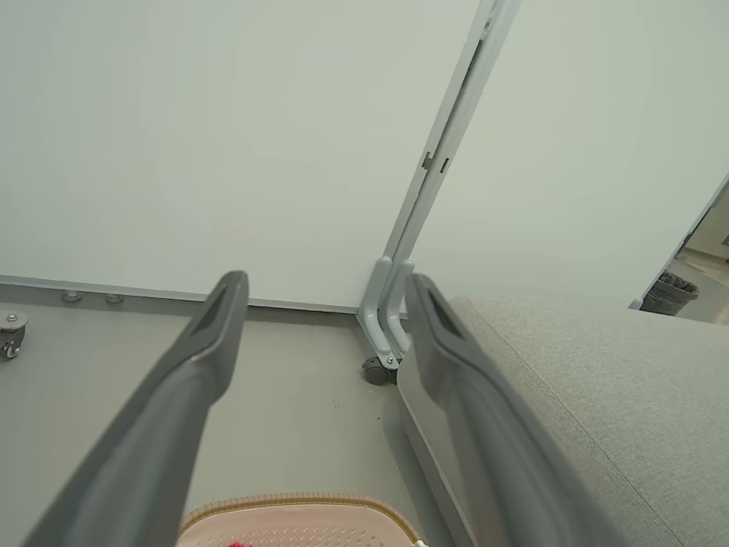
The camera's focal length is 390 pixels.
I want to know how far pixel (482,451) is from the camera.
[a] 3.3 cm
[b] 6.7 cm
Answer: b
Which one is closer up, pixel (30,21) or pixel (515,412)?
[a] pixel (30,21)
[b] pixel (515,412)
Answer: b
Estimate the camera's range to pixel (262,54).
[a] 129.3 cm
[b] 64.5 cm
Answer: b
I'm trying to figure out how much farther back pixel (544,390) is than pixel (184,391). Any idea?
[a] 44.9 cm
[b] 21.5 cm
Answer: a
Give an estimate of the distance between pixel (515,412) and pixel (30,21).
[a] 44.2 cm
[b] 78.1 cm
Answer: b
